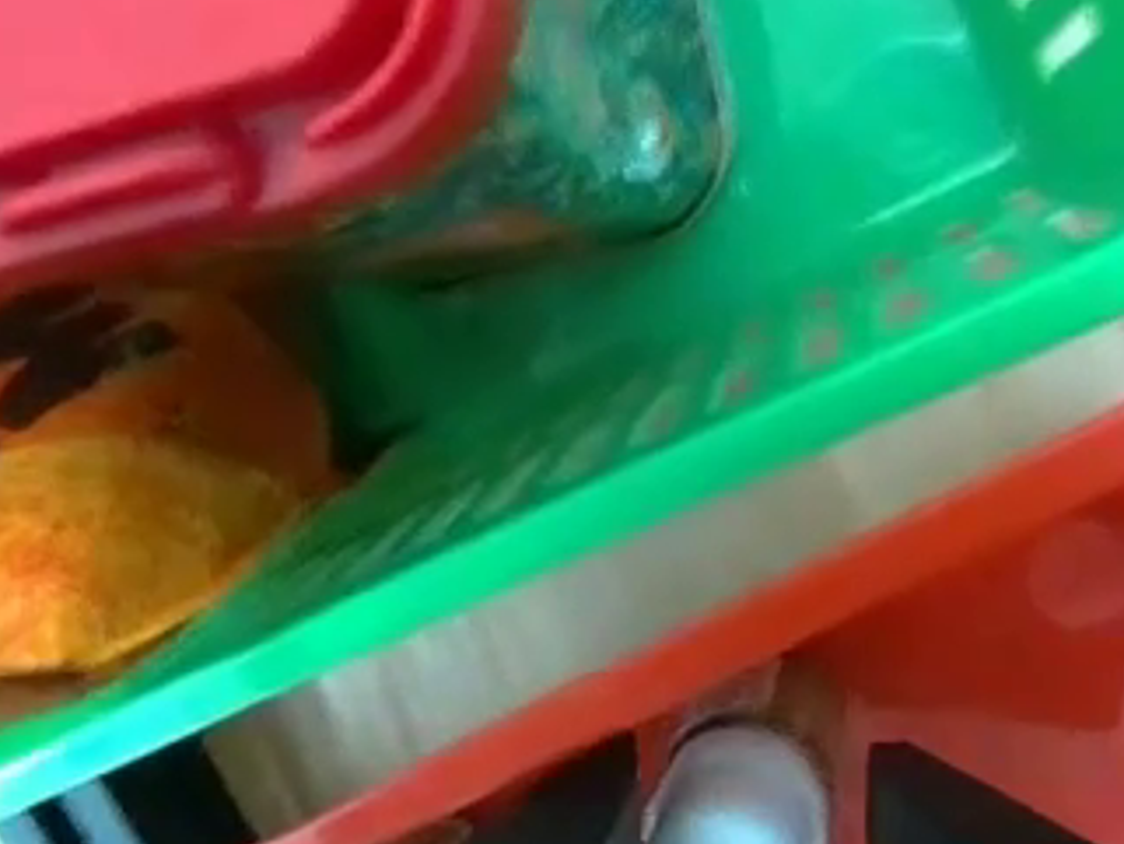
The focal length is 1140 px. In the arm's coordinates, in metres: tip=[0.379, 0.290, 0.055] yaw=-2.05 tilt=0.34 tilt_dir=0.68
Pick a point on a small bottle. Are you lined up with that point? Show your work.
Small bottle: pixel (737, 814)
Where the gripper would land: (755, 783)
Error right in the picture ≈ 0.001 m
Error up in the picture ≈ 0.000 m
Picture right, in the arm's axes = (cos(yaw), sin(yaw)) = (cos(-2.05), sin(-2.05)) = (-0.461, -0.887)
Picture up, in the arm's axes = (-sin(yaw), cos(yaw)) = (0.887, -0.461)
Move = error right × picture right + error up × picture up = 0.001 × (-0.461, -0.887) + 0.000 × (0.887, -0.461) = (0.000, -0.001) m
Goal = tip + move = (0.379, 0.290) + (0.000, -0.001) = (0.379, 0.289) m
Length of the move = √(0.000² + (-0.001)²) = 0.001 m
Lined up (within 0.02 m)? 0.001 < 0.02, so yes
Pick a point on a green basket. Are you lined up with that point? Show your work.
Green basket: pixel (1041, 134)
Where the gripper would land: (755, 783)
Error right in the picture ≈ 0.022 m
Error up in the picture ≈ 0.062 m
Picture right, in the arm's axes = (cos(yaw), sin(yaw)) = (cos(-2.05), sin(-2.05)) = (-0.461, -0.887)
Picture up, in the arm's axes = (-sin(yaw), cos(yaw)) = (0.887, -0.461)
Move = error right × picture right + error up × picture up = 0.022 × (-0.461, -0.887) + 0.062 × (0.887, -0.461) = (0.045, -0.048) m
Goal = tip + move = (0.379, 0.290) + (0.045, -0.048) = (0.424, 0.242) m
Length of the move = √(0.045² + (-0.048)²) = 0.066 m
Lined up (within 0.02 m)? 0.066 ≥ 0.02, so no
